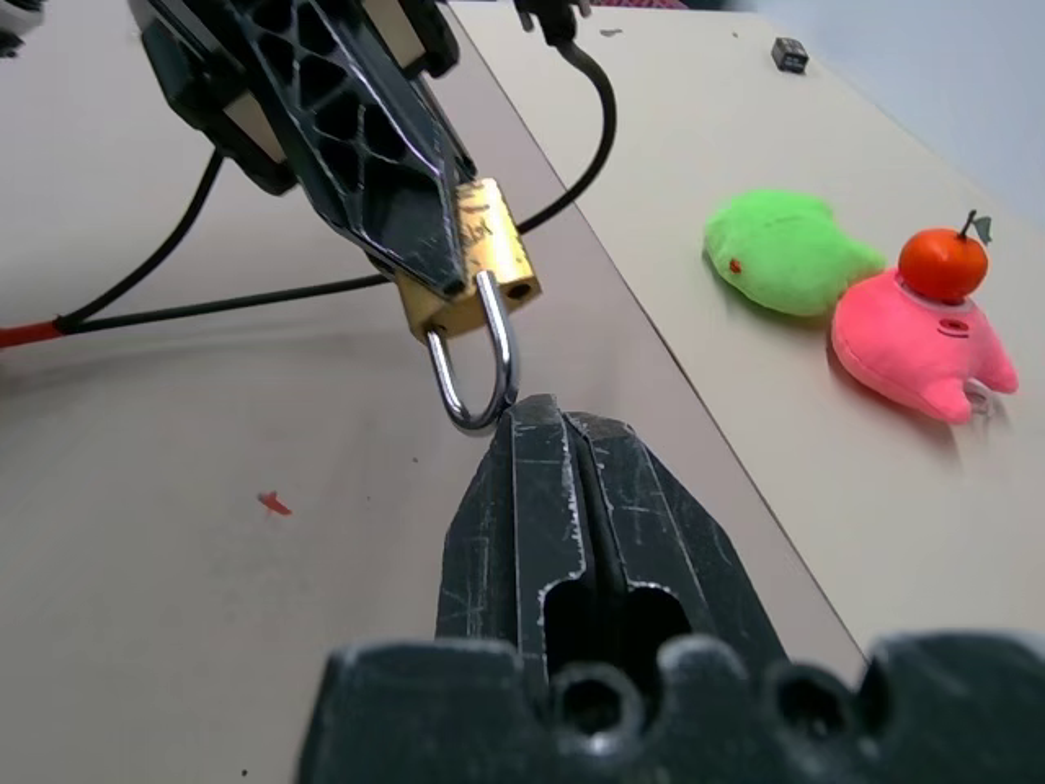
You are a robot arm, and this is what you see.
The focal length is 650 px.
the small orange at <946, 263> physical width:
4 centimeters
the small orange at <946, 263> range from camera:
34 centimeters
